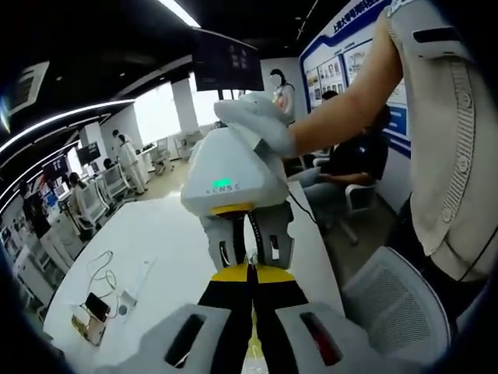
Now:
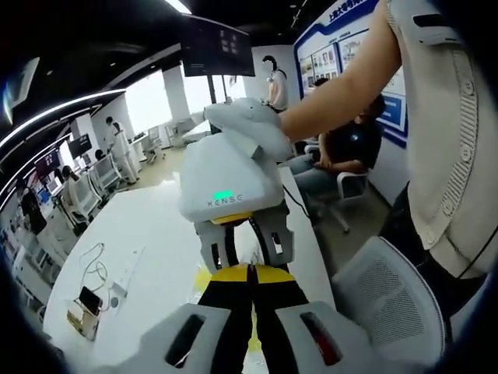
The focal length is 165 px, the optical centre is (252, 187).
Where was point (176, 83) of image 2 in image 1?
[184, 95]
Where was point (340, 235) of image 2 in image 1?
[349, 247]
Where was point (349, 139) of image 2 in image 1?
[357, 152]
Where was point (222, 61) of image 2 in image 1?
[232, 76]
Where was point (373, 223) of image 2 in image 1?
[382, 234]
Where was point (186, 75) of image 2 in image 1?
[198, 89]
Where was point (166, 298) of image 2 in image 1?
[177, 307]
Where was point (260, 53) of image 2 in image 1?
[267, 66]
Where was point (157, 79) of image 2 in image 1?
[166, 91]
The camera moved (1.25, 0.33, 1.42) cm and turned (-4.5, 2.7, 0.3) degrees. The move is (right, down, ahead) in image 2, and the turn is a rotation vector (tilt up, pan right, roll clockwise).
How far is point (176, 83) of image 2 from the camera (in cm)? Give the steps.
In image 1: (184, 95)
Lens distortion: too large to triangulate
Depth by eye ≈ 375.3 cm
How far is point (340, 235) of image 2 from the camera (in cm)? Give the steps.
In image 1: (349, 247)
Lens distortion: too large to triangulate
Depth by eye ≈ 121.2 cm
